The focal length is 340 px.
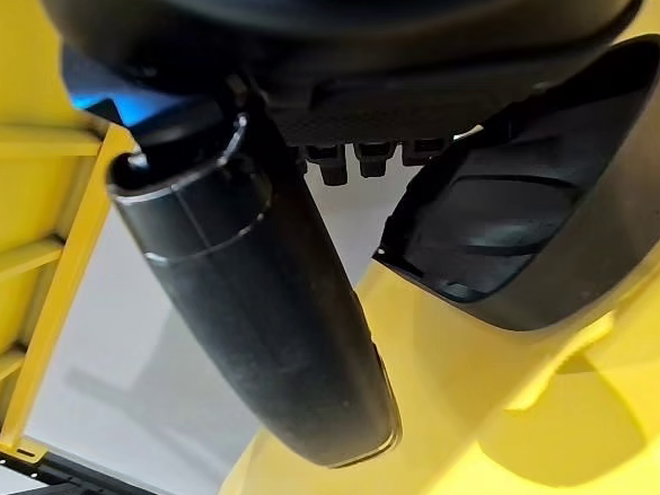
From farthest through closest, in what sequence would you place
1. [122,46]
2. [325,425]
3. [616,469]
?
[616,469] → [325,425] → [122,46]

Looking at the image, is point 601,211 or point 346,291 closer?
point 346,291

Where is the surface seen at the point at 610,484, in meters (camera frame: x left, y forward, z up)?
(-0.104, 0.118, -0.087)

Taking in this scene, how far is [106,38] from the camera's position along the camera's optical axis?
4.7cm

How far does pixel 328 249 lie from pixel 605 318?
156mm

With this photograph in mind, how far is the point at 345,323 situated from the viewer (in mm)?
65

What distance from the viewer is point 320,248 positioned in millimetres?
61

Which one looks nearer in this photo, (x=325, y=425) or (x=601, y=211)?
(x=325, y=425)

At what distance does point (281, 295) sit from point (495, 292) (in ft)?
0.484

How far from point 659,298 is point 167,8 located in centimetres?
18.5

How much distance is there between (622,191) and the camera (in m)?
0.145

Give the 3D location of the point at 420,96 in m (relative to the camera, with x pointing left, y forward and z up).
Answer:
(-0.015, 0.057, 0.025)

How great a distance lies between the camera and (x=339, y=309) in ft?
0.208

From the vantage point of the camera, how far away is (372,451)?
0.256ft

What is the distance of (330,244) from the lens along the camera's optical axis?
0.066 metres

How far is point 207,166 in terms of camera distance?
0.166ft

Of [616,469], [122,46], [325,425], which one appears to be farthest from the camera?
[616,469]

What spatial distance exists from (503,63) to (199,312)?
61 millimetres

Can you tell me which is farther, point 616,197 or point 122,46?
point 616,197

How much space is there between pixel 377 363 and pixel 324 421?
1.7cm

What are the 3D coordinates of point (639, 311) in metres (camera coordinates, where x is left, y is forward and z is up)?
(-0.130, 0.138, -0.027)

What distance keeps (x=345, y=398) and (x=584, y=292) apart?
14.8 cm

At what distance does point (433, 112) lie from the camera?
6.3 centimetres
